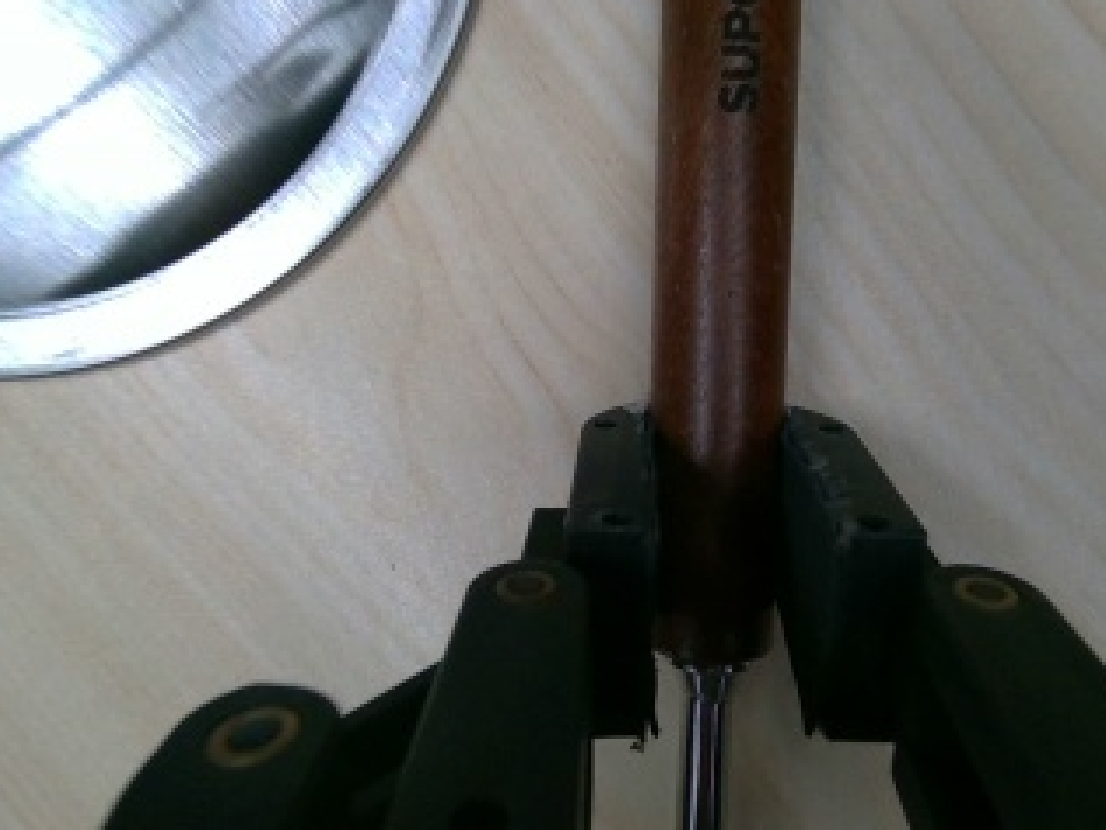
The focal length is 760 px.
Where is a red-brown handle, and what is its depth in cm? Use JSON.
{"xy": [733, 29], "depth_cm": 7.7}
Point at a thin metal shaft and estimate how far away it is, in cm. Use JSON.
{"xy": [712, 681], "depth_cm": 8.4}
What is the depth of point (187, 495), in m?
0.112
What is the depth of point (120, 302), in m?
0.108
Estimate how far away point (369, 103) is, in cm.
10.6
